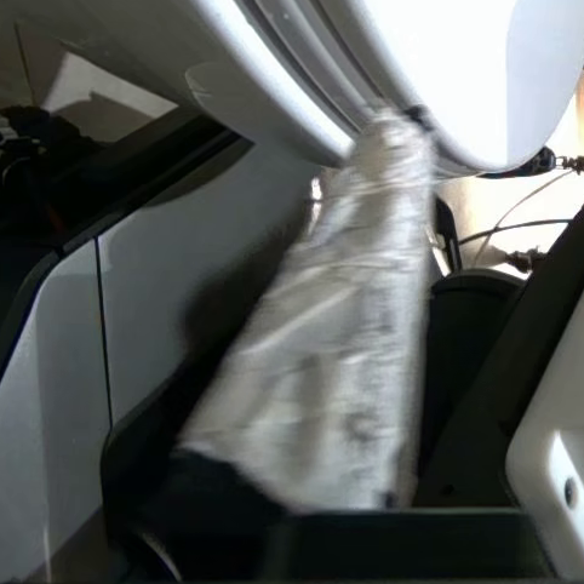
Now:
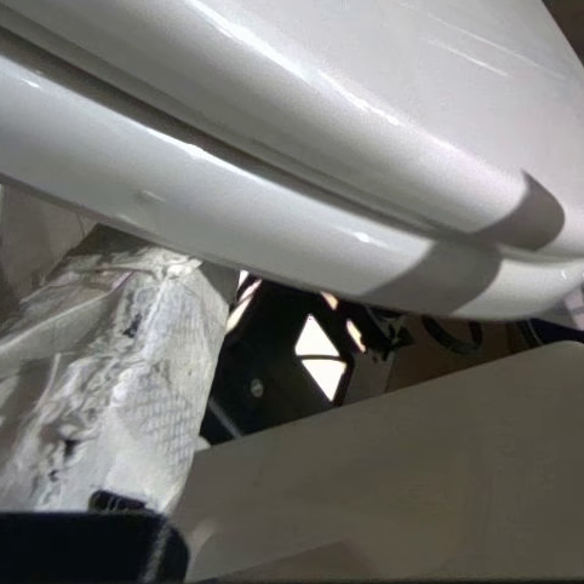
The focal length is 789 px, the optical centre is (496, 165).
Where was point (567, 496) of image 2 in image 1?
out of view
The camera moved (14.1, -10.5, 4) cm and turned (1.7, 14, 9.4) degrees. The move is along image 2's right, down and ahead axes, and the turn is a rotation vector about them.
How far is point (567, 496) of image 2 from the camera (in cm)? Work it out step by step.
Match in image 1: out of view, so can't triangulate
Estimated depth: about 27.1 cm
